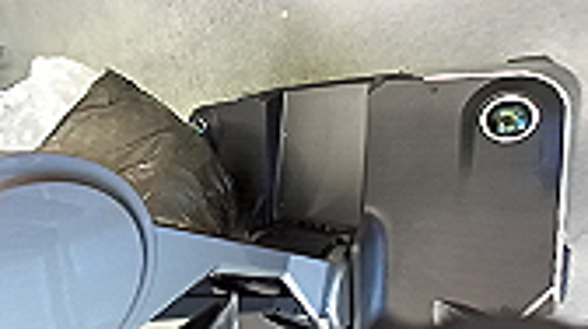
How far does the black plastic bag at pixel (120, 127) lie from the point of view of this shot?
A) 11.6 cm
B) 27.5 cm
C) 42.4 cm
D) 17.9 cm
C) 42.4 cm
